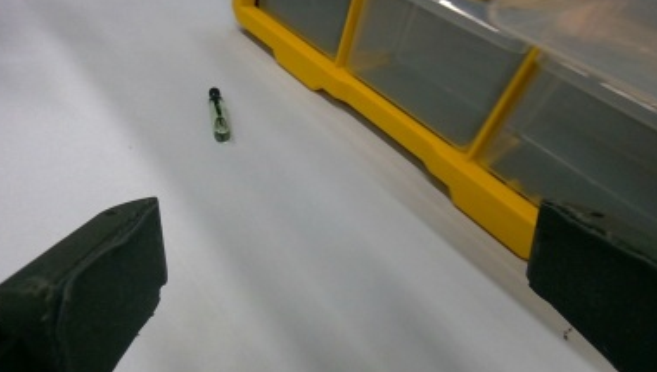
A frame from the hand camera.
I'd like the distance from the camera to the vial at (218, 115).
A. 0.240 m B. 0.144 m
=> A
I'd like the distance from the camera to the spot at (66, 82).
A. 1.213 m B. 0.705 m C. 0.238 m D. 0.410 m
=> C
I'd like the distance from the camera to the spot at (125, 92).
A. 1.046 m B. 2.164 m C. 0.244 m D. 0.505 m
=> C
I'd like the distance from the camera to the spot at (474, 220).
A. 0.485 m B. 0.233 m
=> B
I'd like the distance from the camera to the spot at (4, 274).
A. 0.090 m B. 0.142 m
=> B
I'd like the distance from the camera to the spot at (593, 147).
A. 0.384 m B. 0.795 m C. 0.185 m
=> C
